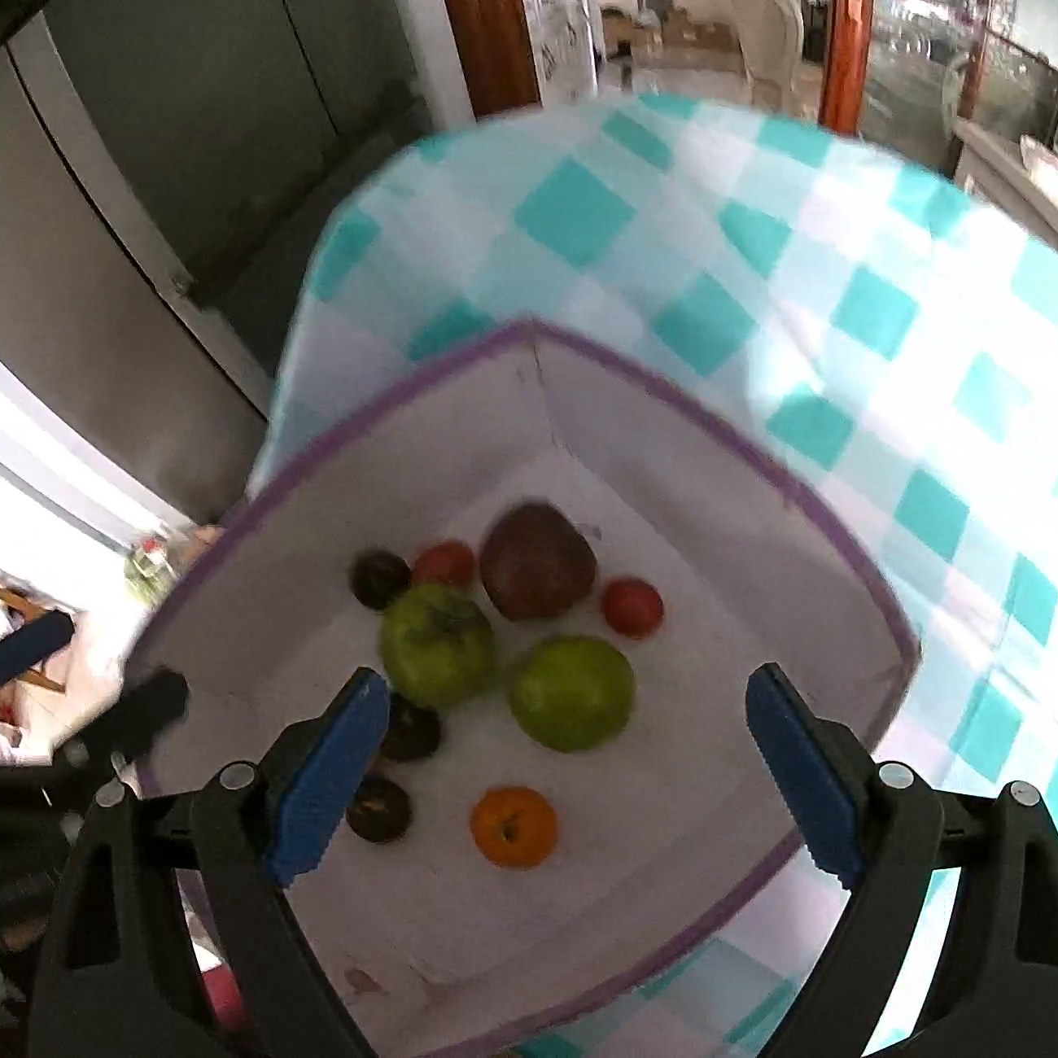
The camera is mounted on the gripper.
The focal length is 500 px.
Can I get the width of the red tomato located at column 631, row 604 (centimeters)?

3.5

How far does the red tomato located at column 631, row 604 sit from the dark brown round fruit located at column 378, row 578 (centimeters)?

15.1

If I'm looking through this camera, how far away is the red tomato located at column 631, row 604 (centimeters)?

27.2

